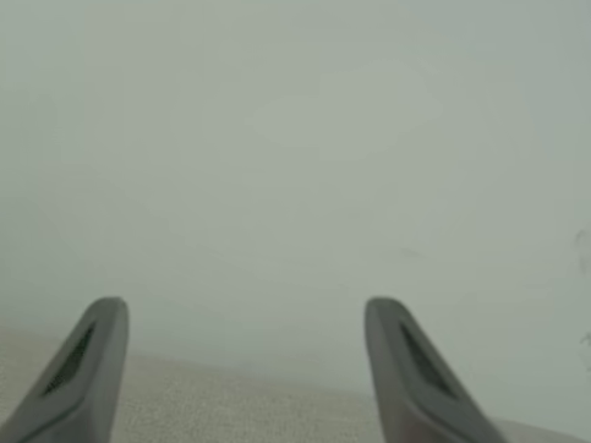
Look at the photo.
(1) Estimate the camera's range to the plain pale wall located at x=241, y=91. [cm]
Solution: 55.8 cm
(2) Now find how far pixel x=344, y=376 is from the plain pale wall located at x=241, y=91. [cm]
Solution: 30.9 cm
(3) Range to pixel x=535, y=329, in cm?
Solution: 61.2 cm
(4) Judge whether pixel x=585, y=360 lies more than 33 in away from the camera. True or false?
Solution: false
